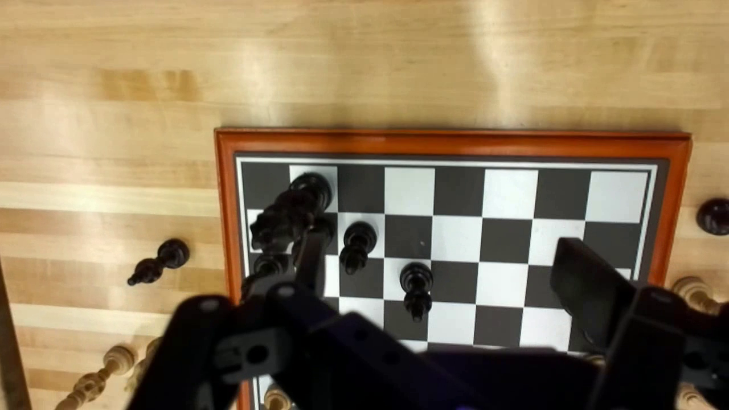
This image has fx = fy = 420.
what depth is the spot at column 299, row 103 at Approximately 353 mm.
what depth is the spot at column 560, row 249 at Approximately 153 mm.
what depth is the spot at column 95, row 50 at Approximately 363 mm.
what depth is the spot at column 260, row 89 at Approximately 354 mm.
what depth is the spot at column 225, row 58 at Approximately 351 mm.
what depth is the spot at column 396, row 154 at Approximately 338 mm.
